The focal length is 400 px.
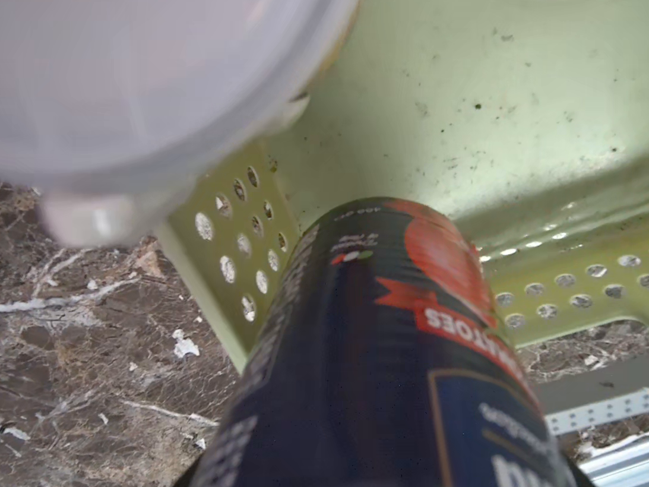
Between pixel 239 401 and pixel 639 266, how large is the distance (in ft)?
0.588

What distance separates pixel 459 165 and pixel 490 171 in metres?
0.015

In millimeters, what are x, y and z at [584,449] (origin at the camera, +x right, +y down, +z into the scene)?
(178, 132, 249)

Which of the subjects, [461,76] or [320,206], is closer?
[461,76]

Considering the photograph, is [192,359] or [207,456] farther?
[192,359]

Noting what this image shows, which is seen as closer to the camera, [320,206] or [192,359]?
[320,206]

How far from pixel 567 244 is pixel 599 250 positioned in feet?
0.047

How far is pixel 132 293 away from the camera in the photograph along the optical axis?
0.232 meters

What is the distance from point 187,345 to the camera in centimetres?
24.4

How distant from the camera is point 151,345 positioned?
247mm

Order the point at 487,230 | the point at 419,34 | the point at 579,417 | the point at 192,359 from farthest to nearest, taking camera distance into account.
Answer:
the point at 192,359, the point at 487,230, the point at 419,34, the point at 579,417

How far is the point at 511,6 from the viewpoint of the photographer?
149 millimetres

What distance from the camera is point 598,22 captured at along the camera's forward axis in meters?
0.147

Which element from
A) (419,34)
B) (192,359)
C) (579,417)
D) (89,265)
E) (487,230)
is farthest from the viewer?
(192,359)

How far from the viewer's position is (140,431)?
278 mm

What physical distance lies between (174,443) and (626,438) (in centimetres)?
30.2

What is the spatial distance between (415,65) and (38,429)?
30.9 centimetres

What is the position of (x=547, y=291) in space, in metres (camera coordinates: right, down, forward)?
(0.105, 0.021, 0.175)

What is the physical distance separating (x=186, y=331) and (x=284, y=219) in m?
0.096

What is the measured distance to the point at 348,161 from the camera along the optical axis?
184 mm

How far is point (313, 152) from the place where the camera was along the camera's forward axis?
185mm

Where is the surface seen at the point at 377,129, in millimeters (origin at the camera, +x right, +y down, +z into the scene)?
(25, -48, 176)

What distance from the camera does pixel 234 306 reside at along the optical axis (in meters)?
0.134
